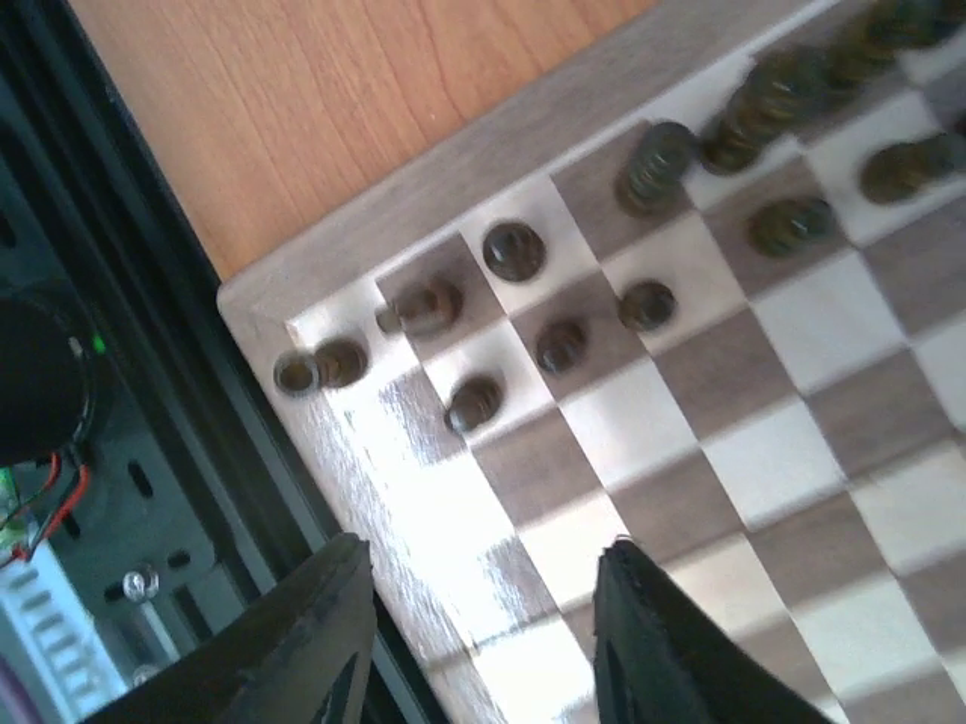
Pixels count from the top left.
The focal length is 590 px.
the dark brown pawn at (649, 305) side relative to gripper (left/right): right
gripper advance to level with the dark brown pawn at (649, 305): 6.5 centimetres
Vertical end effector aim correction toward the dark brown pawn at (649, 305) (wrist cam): up
